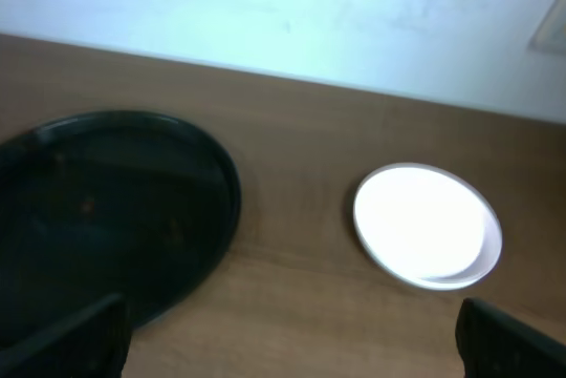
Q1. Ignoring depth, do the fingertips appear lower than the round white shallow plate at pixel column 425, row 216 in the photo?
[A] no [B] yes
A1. [B] yes

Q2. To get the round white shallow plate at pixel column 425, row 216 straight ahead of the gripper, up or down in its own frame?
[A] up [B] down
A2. [B] down

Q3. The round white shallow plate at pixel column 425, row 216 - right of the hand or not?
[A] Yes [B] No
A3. [A] Yes

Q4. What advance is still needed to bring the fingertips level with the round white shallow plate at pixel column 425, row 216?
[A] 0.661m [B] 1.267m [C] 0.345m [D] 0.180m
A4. [C] 0.345m

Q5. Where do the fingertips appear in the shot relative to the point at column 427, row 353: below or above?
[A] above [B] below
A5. [A] above

